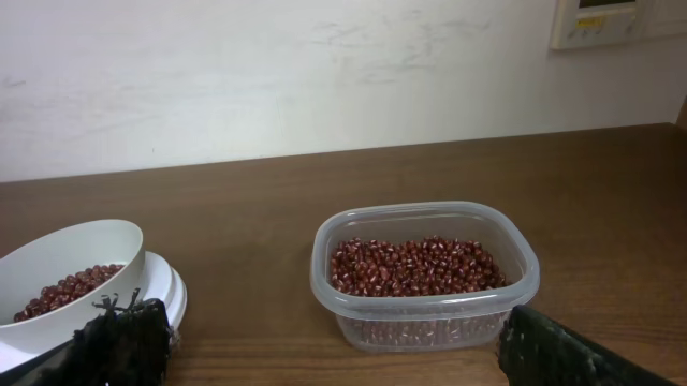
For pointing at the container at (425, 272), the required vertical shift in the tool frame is down.
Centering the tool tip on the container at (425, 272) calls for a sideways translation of 7 centimeters to the right.
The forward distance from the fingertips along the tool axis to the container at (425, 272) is 16 centimeters.
